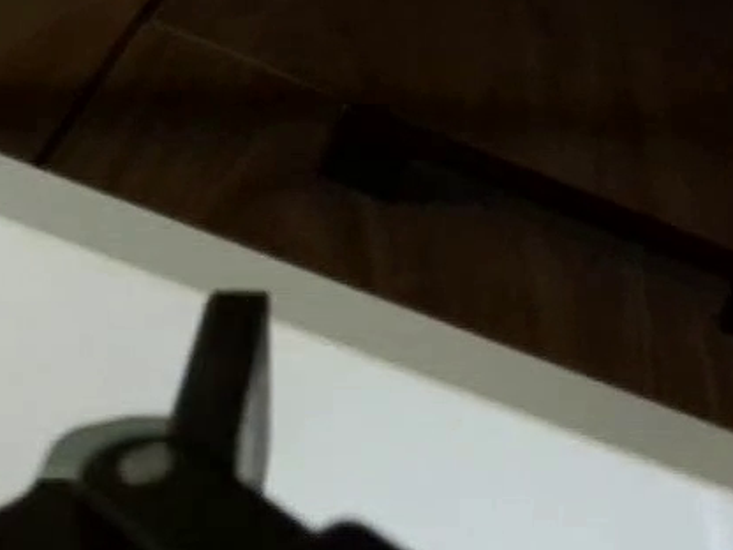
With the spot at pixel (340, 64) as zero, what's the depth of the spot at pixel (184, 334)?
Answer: about -20.2 cm
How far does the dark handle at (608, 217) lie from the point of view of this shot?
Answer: about 59.8 cm
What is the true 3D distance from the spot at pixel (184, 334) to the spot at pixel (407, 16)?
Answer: about 34.8 cm
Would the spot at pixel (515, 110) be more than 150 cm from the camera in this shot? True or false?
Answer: false
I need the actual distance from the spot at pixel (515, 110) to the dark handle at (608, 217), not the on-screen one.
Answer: about 10.8 cm
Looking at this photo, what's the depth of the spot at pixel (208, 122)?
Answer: about 54.1 cm
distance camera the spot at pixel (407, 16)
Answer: about 73.5 cm
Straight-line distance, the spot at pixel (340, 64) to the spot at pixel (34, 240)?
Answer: about 25.6 cm
